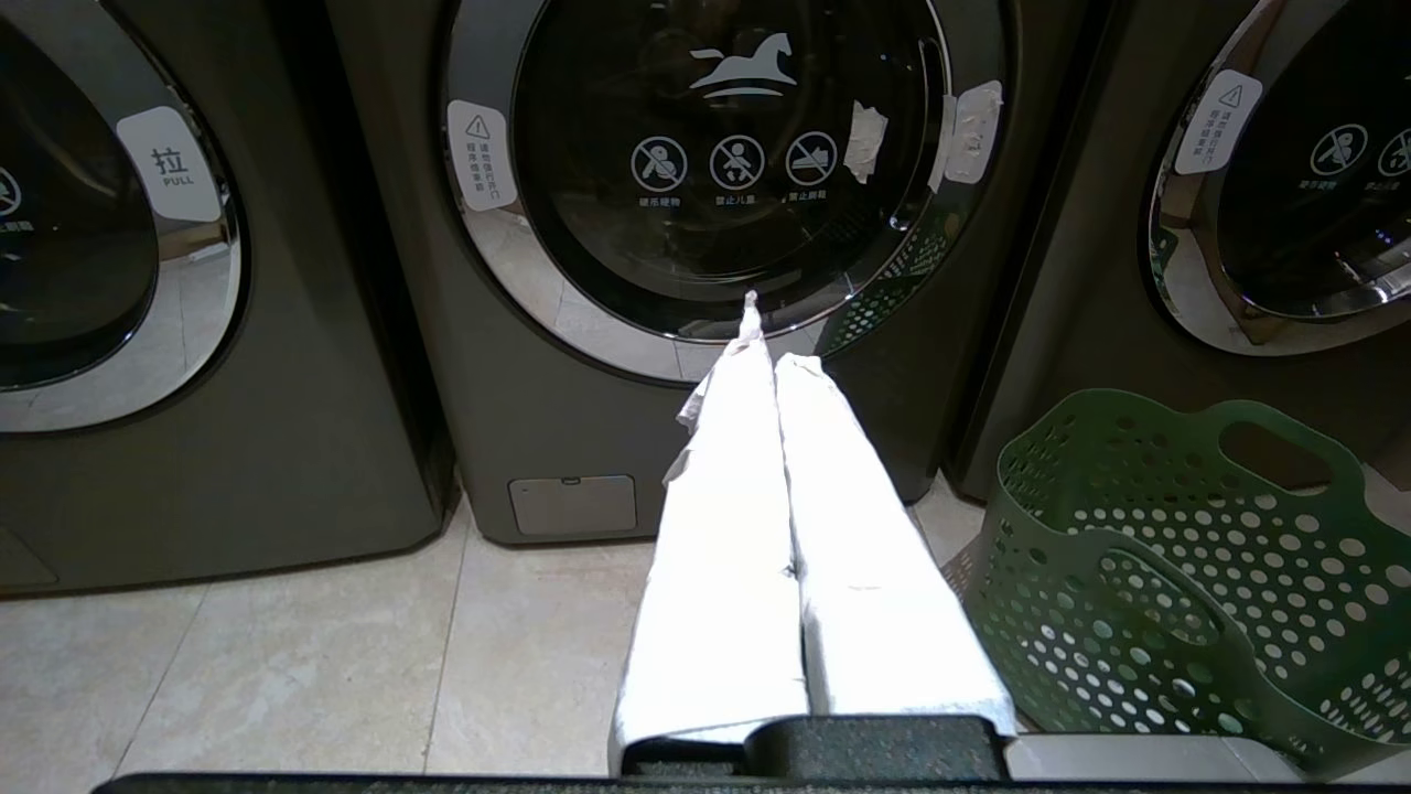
with the taped white label as reference, is the washing machine located at <223, 450> up or down in the image
a: down
b: up
Answer:
a
Would a person carrying the washing machine located at <223, 450> over to the laundry basket located at <1187, 597> have to move it toward the right or the left side of the photo?
a: right
b: left
Answer:
a
The taped white label is the goal: which vertical direction on screen gets the laundry basket located at <1187, 597> there?
a: up
b: down
Answer:
a
Does the width of the taped white label exceed 2.5 cm?
a: No
b: Yes
Answer:
b
